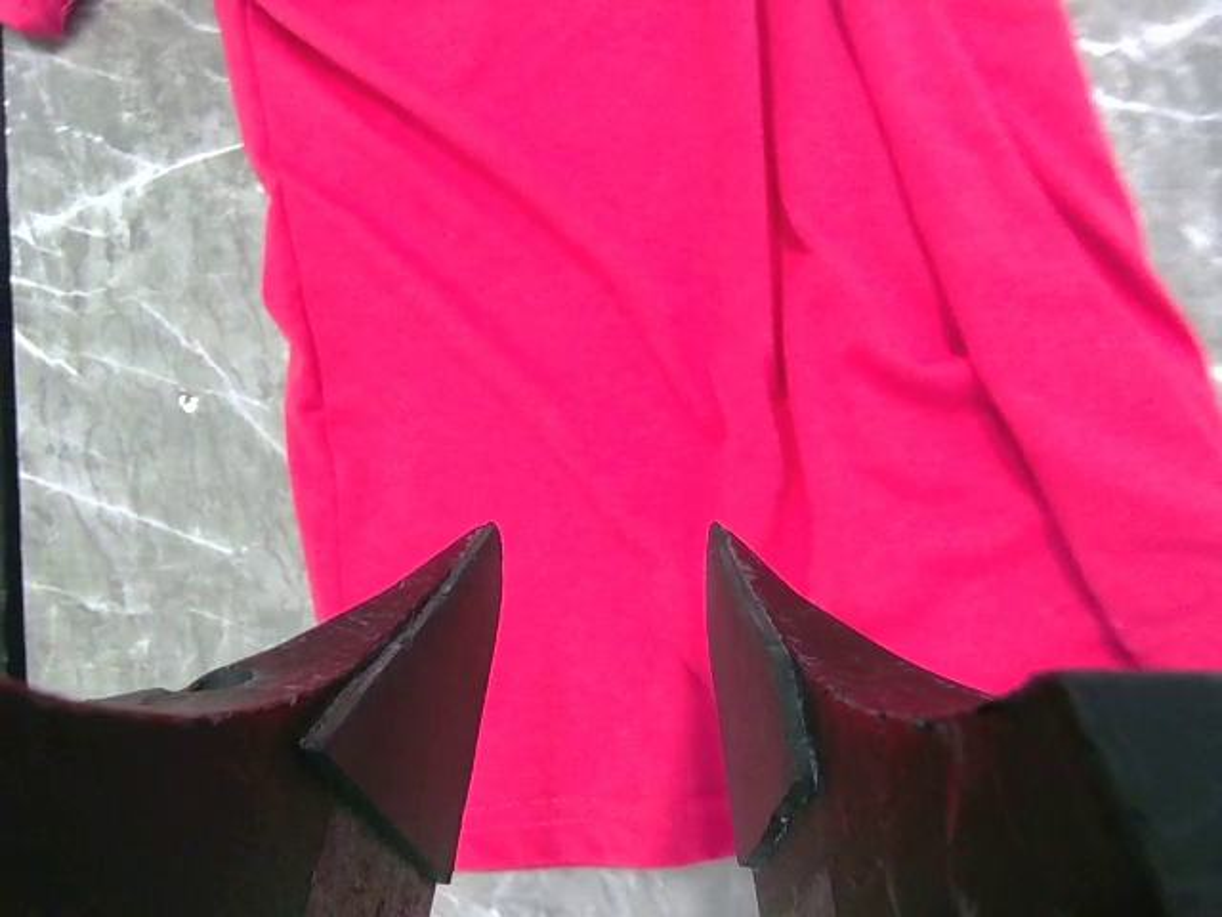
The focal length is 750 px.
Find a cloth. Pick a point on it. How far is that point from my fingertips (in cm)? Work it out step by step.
Where the fingertips would meet: at (599, 548), depth ≈ 14.9 cm
Cloth: at (634, 272), depth ≈ 24.6 cm
Ahead = object depth − fingertip depth = 24.6 − 14.9 = 9.7 cm
Right of the fingertips ≈ 0.8 cm
Down from the fingertips ≈ -7.8 cm
Distance = √(ahead² + right² + down²) = √(9.7² + 0.8² + (-7.8)²) = 12.5 cm
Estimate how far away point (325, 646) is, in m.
0.087
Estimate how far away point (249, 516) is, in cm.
26.7
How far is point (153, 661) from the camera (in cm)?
27.0
